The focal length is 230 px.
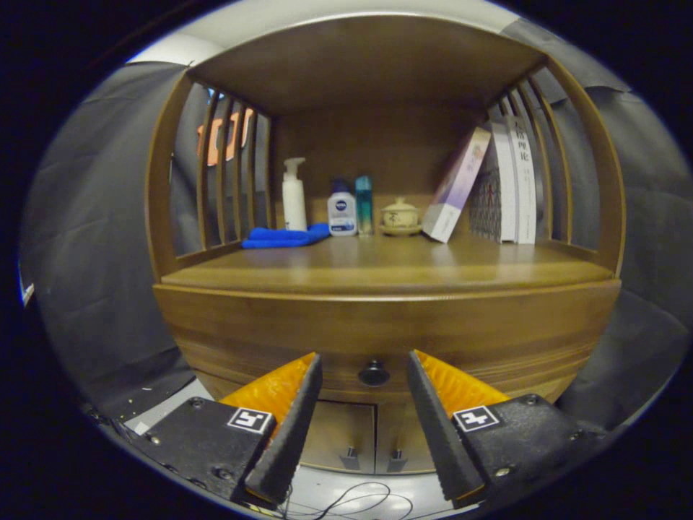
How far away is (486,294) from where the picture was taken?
0.153 meters

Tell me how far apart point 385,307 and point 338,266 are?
0.093 meters

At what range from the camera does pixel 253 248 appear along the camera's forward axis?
40.0 centimetres

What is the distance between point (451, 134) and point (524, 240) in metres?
0.323

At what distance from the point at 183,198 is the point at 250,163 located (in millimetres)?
764

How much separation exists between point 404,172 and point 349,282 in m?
0.389

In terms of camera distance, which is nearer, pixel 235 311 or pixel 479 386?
pixel 479 386

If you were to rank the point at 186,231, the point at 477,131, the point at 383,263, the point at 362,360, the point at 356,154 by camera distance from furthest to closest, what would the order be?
the point at 186,231
the point at 356,154
the point at 477,131
the point at 383,263
the point at 362,360

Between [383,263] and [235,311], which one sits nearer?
[235,311]

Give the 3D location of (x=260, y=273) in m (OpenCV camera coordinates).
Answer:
(-0.091, 0.016, 0.233)

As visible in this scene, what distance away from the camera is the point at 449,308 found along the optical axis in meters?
0.157

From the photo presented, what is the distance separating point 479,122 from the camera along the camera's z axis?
388mm

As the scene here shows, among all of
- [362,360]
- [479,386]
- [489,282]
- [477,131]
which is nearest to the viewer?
[479,386]

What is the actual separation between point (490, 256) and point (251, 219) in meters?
0.431

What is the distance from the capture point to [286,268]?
0.817 feet

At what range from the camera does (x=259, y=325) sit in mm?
190

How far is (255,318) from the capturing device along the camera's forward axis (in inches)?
7.44

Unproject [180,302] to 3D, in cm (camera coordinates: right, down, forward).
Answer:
(-19.0, 5.4, 20.8)

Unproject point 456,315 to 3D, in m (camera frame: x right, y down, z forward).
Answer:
(0.083, 0.048, 0.157)

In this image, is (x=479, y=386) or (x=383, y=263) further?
(x=383, y=263)

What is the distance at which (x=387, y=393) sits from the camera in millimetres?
183

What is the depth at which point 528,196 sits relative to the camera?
0.274m

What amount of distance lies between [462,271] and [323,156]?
44.5 cm
